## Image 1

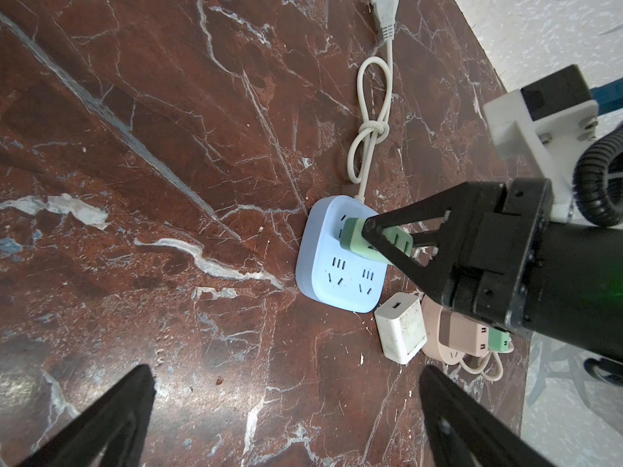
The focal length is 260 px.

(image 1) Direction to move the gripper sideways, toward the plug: right.
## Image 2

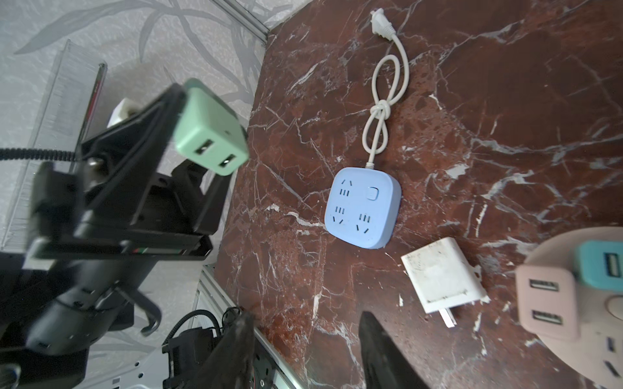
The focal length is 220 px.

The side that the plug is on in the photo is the left.
